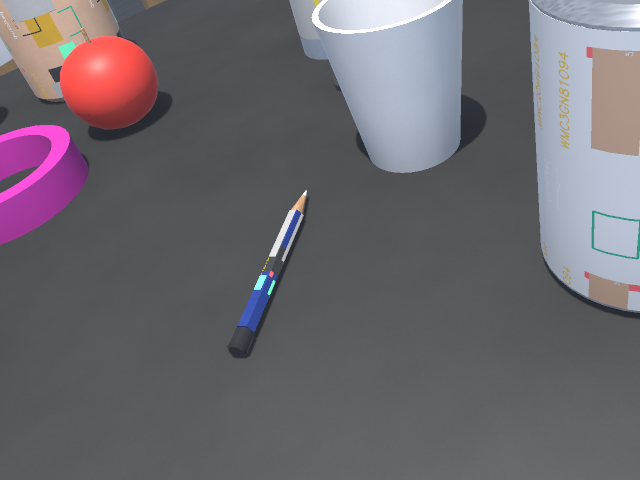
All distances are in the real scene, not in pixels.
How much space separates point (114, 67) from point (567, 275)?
310 mm

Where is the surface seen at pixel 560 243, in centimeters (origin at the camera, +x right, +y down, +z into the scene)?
(8.4, 0.1, 22.0)

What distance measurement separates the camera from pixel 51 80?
1.625ft

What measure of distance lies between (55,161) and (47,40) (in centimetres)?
15.2

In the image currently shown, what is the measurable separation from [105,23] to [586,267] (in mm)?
428

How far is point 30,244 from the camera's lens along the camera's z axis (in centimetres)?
35.8

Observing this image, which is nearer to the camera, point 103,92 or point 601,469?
point 601,469

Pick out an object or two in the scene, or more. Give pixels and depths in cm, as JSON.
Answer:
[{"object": "pencil", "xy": [266, 282], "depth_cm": 26.9}]

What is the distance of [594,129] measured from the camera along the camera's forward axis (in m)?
0.178

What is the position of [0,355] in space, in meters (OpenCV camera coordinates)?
(-0.148, 0.053, 0.290)

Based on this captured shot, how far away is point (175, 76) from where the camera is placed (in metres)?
0.492

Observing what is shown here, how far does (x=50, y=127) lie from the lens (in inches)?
16.41

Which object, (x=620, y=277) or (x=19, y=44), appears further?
(x=19, y=44)

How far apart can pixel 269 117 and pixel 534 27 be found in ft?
0.776

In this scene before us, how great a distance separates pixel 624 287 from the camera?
0.208 meters

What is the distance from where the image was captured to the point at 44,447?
242mm

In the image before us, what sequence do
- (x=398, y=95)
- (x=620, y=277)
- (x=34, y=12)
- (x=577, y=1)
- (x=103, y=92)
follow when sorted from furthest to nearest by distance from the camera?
1. (x=34, y=12)
2. (x=103, y=92)
3. (x=398, y=95)
4. (x=620, y=277)
5. (x=577, y=1)

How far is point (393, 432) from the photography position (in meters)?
0.207
